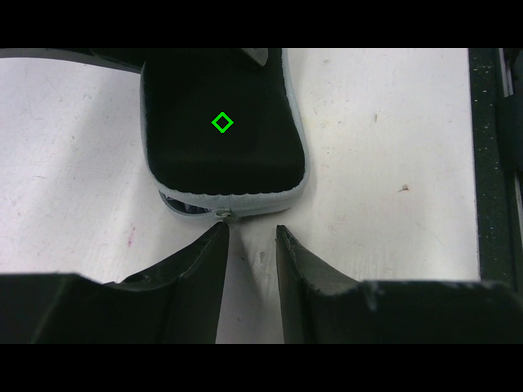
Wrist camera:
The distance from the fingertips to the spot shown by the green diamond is 6 cm.
